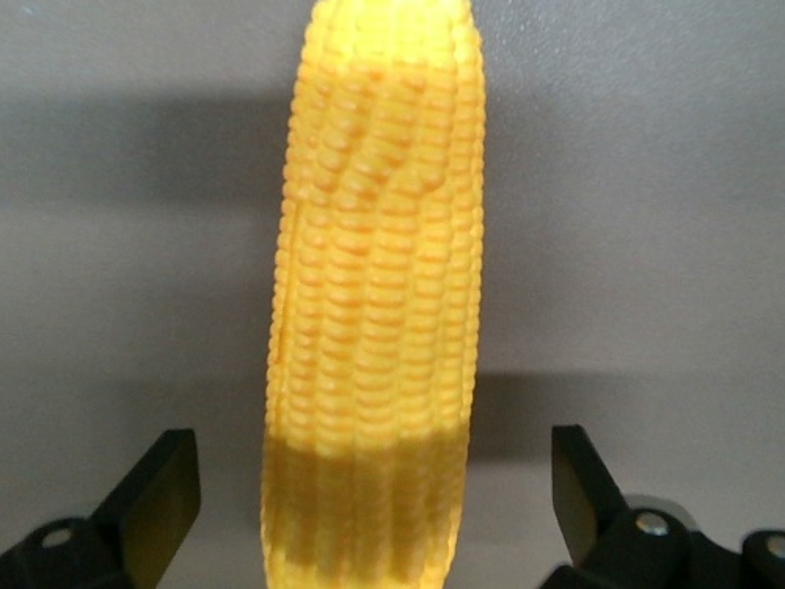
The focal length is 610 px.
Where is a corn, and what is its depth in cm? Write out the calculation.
Position in the image: (379, 245)
Endpoints: (283, 210), (482, 223)
Size in pixels = √((482 - 283)² + (223 - 210)²) = 199 px
True size ≈ 4.3 cm
Depth = focal length × true size / size in pixels = 610 × 4.3 / 199 = 13.2 cm
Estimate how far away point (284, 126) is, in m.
0.151
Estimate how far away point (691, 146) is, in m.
0.153
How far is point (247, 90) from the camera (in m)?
0.149
